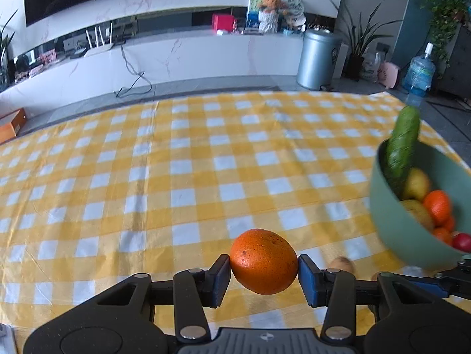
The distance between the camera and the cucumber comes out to 27 centimetres.
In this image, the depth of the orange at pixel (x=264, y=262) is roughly 13 centimetres.
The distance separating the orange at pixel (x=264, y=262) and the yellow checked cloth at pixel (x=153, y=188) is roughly 23 centimetres.
